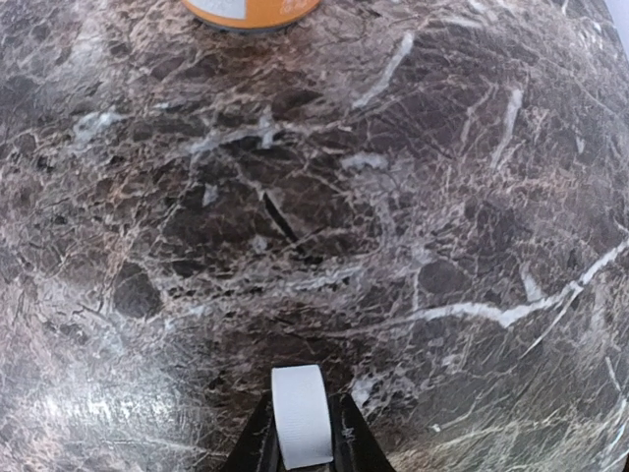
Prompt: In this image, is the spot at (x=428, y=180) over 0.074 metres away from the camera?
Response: yes

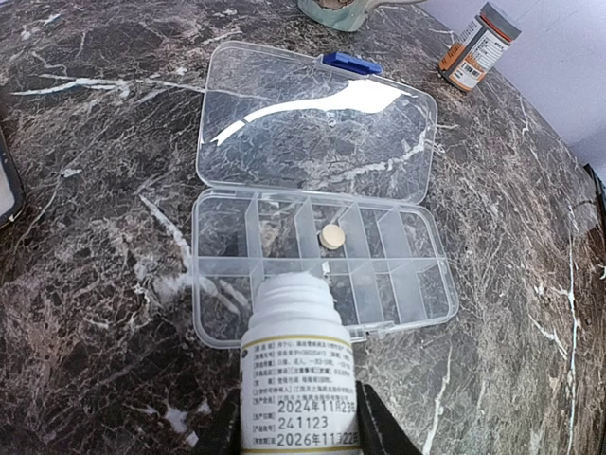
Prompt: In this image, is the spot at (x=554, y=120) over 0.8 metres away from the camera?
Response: no

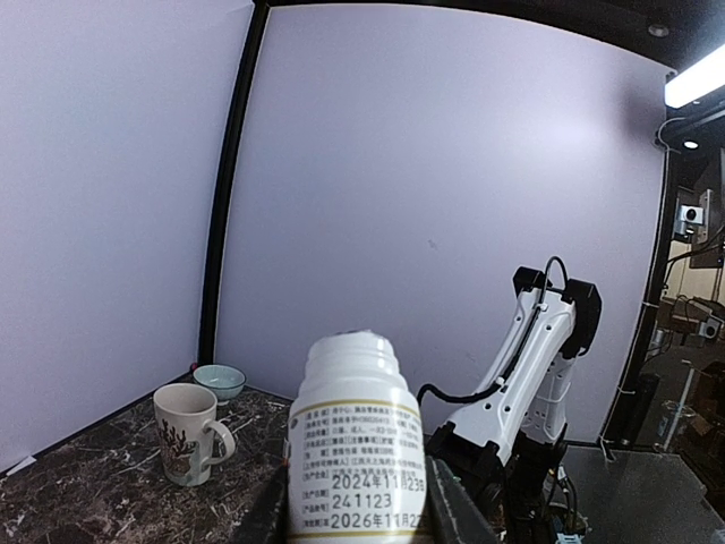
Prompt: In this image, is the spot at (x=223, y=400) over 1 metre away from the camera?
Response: no

